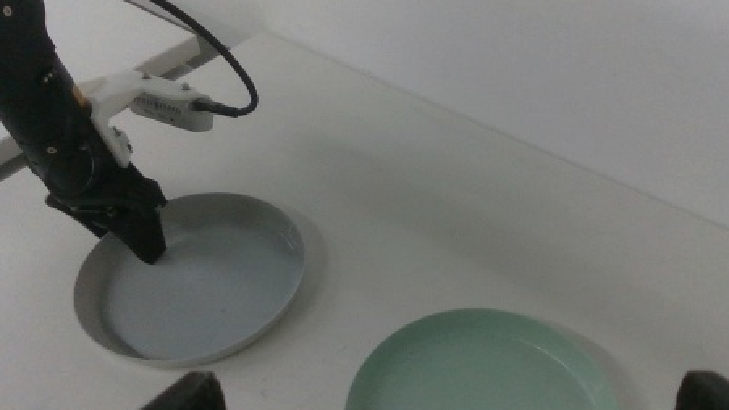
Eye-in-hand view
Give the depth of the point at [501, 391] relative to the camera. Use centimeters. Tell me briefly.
From the lens, the point at [501, 391] is about 51.8 cm away.
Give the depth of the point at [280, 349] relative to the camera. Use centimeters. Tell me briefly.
From the lens, the point at [280, 349] is about 56.3 cm away.
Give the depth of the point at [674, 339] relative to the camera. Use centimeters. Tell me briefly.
From the lens, the point at [674, 339] is about 54.0 cm away.
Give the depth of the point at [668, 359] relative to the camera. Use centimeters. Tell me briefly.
From the lens, the point at [668, 359] is about 53.0 cm away.
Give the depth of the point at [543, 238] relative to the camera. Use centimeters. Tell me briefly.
From the lens, the point at [543, 238] is about 62.1 cm away.
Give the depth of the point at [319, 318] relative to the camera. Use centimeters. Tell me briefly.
From the lens, the point at [319, 318] is about 58.1 cm away.
